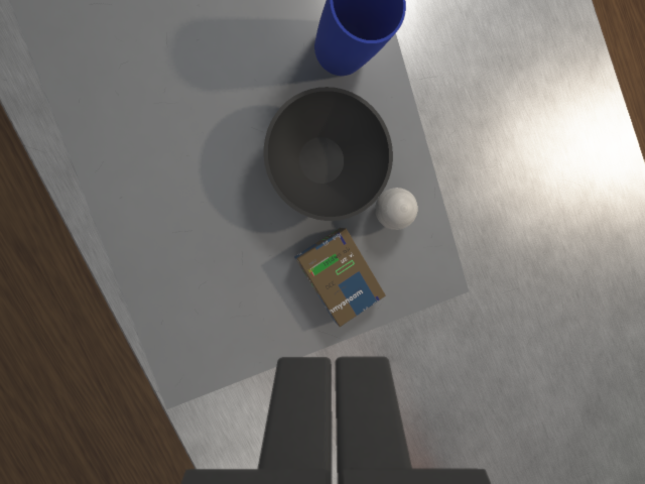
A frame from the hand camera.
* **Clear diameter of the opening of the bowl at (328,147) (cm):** 11.6
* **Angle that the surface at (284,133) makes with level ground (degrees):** 48
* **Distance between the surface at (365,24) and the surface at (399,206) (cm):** 18.2
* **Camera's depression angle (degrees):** 78
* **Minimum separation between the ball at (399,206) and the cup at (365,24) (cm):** 12.1
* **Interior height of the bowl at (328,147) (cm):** 4.0
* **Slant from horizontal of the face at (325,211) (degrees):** 57
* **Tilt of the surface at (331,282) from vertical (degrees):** 90
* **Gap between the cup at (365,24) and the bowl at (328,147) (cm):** 2.3
